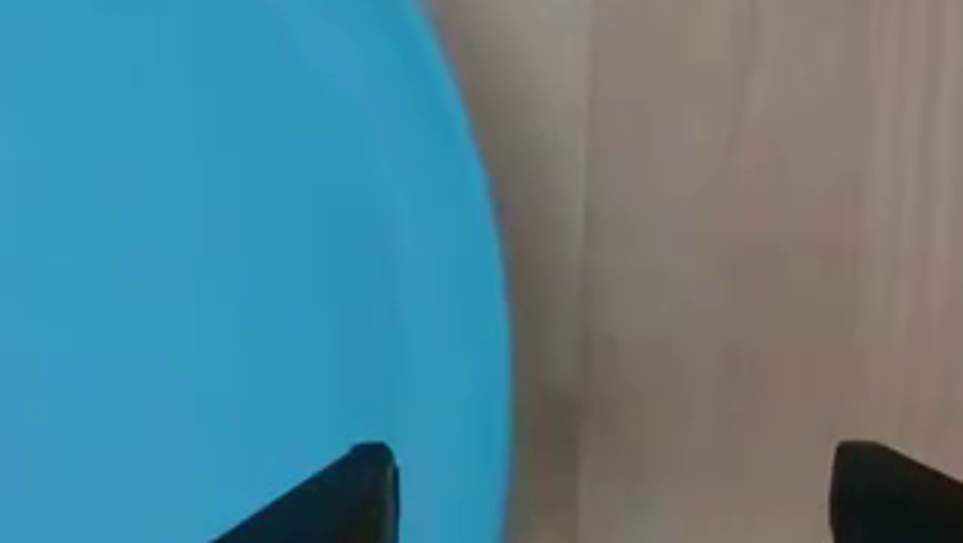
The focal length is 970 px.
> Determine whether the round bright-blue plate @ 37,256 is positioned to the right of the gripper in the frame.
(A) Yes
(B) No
(B)
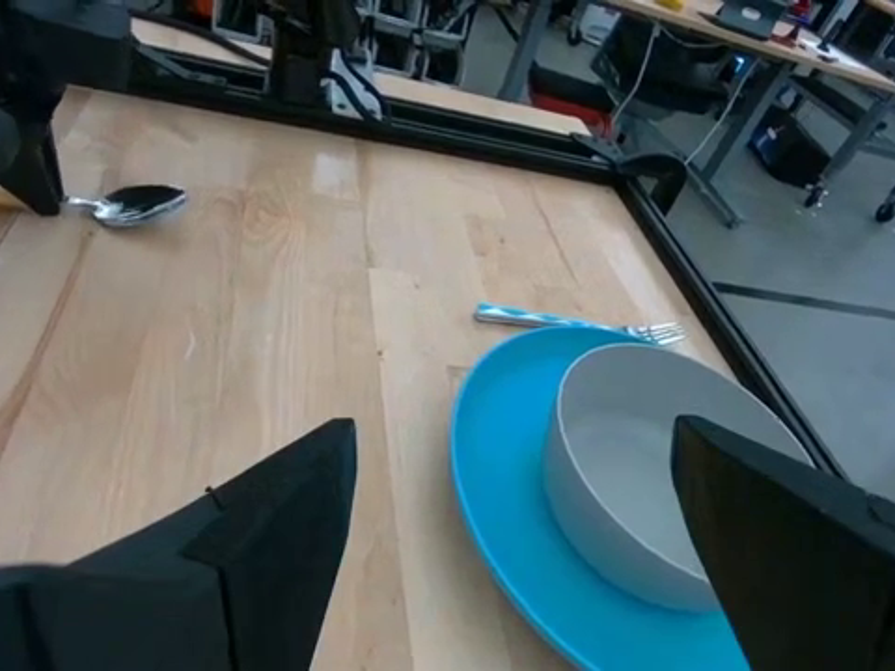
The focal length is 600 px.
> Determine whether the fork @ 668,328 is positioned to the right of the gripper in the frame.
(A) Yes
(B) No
(A)
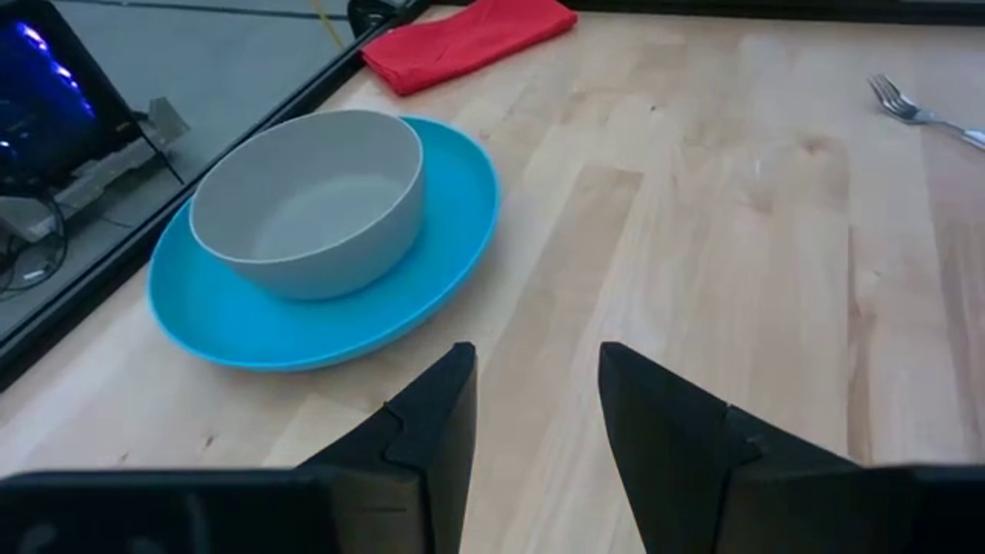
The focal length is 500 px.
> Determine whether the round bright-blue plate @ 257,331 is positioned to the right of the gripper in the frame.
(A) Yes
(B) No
(B)
